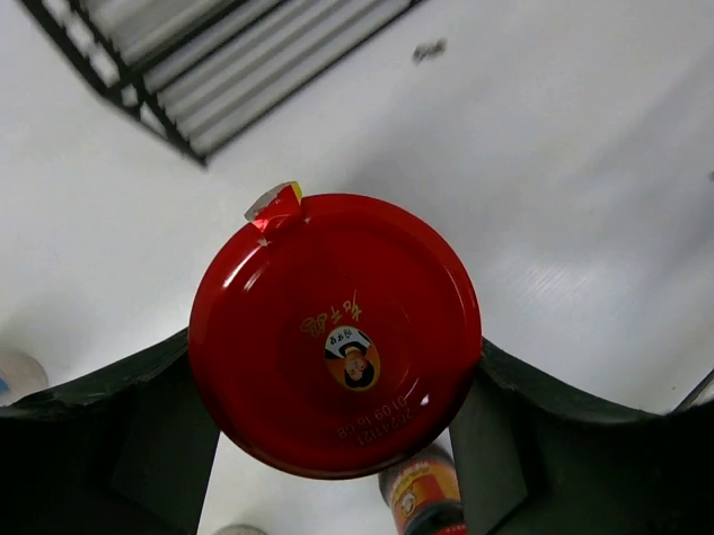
Question: Out of point (59, 145) and point (411, 251), which is closer in? Reply in plain English.
Answer: That's point (411, 251).

Question: If I'm looking through this camera, how far away is point (635, 29)? Reply in plain English.
Answer: Roughly 37.9 centimeters.

Question: What's the 3D distance point (186, 53) to point (635, 29)? Reply in plain English.
Answer: Just about 37.5 centimeters.

Question: Guess how far point (485, 303) is from the lens. Reply in plain English.
Answer: Close to 37.9 centimeters.

Question: At what distance from the camera does point (34, 380) appear? Reply in plain English.
Answer: Around 33.3 centimeters.

Question: Guess how far point (237, 220) is from the lens. Reply in plain English.
Answer: 35.4 centimeters, roughly.

Question: How far apart, point to point, are point (237, 220) and point (485, 303)? Reply in plain English.
Answer: Approximately 21.8 centimeters.

Question: Estimate the distance between the camera and point (186, 53). Reply in plain English.
Answer: 34.2 centimeters from the camera.

